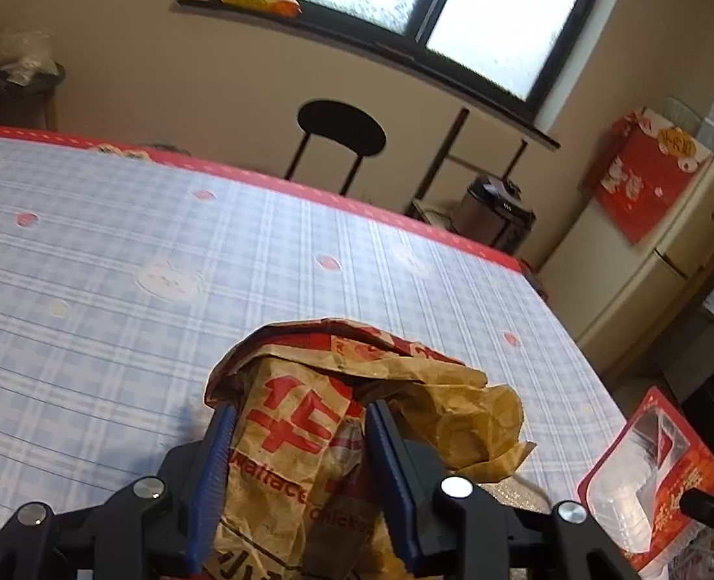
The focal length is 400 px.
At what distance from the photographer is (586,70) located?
4.356 ft

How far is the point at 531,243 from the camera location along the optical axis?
1942 mm

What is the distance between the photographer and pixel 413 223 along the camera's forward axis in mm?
658

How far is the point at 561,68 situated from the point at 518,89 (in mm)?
252

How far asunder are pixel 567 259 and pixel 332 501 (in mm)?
1976

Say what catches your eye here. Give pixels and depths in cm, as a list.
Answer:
- crumpled paper bag (334, 483): 9.8 cm

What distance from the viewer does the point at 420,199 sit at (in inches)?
63.93

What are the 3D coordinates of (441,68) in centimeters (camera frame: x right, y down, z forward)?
(35.2, -85.2, 135.3)

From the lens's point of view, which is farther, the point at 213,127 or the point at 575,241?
the point at 575,241

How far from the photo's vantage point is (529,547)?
0.207 ft

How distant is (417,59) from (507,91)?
477 mm

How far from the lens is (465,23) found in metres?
1.265

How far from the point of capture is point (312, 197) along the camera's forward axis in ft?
1.909

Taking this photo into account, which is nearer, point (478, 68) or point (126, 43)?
point (126, 43)

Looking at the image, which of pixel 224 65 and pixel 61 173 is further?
pixel 224 65

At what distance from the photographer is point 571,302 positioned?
169.4 cm

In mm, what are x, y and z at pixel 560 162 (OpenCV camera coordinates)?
(971, -604, 1639)

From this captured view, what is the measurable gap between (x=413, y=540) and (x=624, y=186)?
1910mm
